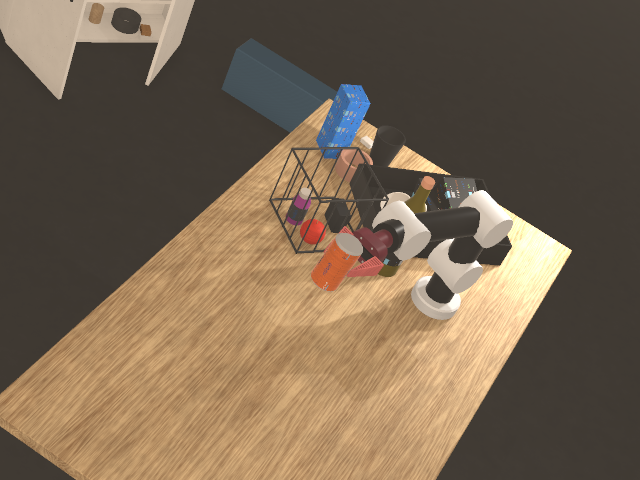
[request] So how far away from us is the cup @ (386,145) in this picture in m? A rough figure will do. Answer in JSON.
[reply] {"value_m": 3.4}
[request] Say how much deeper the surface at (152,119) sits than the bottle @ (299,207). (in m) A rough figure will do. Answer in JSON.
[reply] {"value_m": 1.7}
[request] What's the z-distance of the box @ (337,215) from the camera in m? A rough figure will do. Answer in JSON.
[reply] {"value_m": 3.2}
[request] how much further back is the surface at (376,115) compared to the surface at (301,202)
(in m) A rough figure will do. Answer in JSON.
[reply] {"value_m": 2.2}
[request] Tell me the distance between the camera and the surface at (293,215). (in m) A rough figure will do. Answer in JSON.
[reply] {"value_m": 3.1}
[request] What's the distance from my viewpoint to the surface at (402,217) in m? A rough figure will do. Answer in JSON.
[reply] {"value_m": 2.8}
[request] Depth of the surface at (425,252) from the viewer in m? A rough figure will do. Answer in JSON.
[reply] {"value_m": 3.2}
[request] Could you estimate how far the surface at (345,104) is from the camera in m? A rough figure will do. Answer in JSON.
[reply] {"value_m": 3.3}
